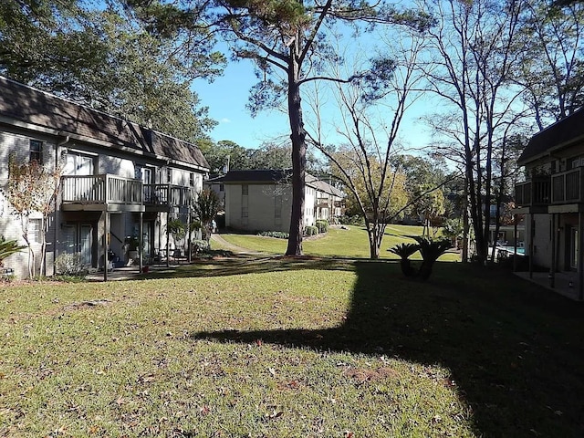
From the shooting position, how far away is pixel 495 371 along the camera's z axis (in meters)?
5.66

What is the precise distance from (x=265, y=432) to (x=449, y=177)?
2579 cm

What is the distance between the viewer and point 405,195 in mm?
52031

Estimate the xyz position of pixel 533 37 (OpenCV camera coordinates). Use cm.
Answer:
(1303, -978, 2233)

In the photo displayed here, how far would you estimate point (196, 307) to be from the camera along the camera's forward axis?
8.41 m

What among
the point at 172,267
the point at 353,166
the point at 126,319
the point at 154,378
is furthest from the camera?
the point at 353,166

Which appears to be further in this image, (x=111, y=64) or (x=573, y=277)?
(x=111, y=64)

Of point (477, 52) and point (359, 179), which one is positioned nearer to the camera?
point (477, 52)

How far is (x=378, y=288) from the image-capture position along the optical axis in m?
11.3

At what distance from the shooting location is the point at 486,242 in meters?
22.1

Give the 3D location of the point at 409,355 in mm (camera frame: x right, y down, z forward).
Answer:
(1735, 2018, 6117)

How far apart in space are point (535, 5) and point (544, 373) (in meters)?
21.4

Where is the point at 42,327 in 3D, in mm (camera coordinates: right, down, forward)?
(-4063, 1760, 6730)

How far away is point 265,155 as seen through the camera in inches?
2477

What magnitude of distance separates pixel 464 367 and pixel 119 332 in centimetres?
523

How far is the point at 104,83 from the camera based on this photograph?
20688 mm

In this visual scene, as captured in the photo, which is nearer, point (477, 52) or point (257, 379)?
point (257, 379)

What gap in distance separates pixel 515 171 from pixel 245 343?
24880mm

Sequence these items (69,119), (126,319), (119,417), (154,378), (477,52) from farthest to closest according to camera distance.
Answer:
(477,52), (69,119), (126,319), (154,378), (119,417)

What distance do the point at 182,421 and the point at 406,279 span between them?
10549mm

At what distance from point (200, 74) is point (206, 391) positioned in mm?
19669

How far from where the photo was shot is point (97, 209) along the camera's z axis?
1418 cm

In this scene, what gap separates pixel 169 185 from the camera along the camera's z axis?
1947 centimetres
